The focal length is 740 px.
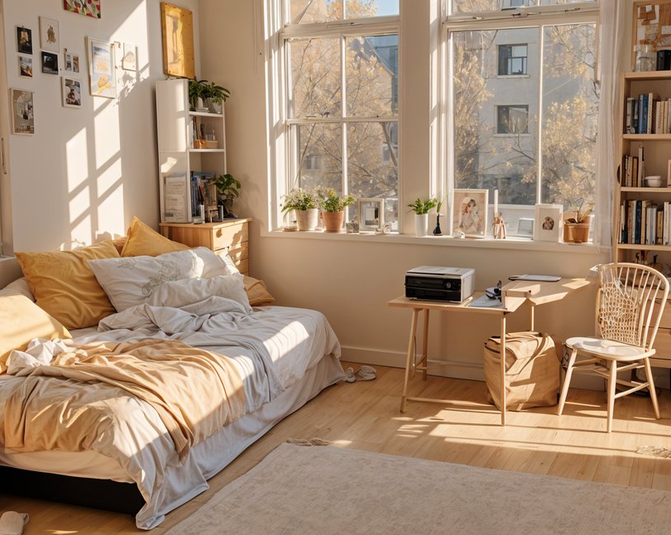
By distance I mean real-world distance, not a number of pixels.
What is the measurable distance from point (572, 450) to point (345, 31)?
10.1ft

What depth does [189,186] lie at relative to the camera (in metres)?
5.02

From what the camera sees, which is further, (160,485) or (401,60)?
(401,60)

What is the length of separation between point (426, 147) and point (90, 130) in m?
2.07

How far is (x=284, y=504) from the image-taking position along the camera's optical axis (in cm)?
310

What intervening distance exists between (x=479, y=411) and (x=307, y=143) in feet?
7.50

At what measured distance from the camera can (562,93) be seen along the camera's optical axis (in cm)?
449

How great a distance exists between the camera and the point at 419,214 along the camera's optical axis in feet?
15.8

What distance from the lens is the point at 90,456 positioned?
3.00 meters

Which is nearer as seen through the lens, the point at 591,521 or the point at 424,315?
the point at 591,521

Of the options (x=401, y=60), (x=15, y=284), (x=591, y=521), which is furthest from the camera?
(x=401, y=60)

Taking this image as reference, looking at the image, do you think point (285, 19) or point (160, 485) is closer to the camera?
point (160, 485)

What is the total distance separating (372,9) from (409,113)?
0.78 m

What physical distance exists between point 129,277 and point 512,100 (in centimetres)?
256

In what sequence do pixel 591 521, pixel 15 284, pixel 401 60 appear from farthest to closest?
1. pixel 401 60
2. pixel 15 284
3. pixel 591 521

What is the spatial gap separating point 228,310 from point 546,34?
2.56 meters

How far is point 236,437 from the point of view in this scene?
3633 millimetres

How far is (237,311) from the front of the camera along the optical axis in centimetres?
438

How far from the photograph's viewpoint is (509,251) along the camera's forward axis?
15.1 feet

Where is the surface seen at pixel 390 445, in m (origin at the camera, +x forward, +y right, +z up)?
(3.71, 0.27, -0.88)

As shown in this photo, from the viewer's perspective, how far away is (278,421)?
4.03m

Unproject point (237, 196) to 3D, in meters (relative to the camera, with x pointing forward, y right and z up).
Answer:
(5.46, -0.71, 0.52)

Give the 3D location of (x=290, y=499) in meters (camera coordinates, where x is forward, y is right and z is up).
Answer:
(3.14, -0.18, -0.96)
